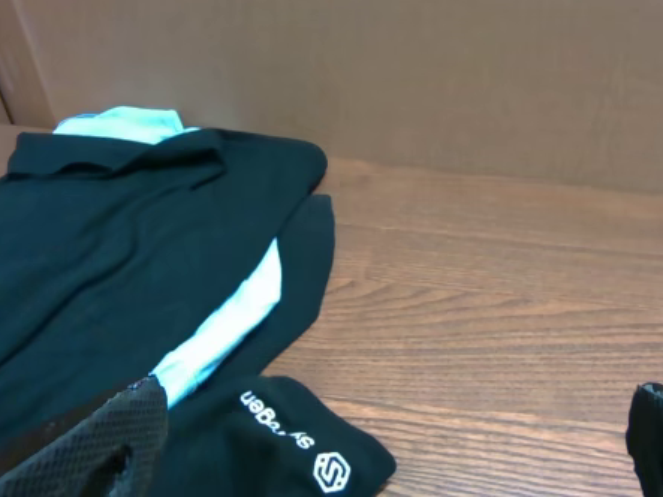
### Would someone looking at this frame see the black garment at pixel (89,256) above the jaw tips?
yes

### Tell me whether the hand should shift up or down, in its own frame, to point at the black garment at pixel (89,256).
down

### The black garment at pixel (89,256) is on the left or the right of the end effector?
left

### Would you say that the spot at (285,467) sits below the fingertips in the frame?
yes

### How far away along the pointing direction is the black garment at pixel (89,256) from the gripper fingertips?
252 millimetres

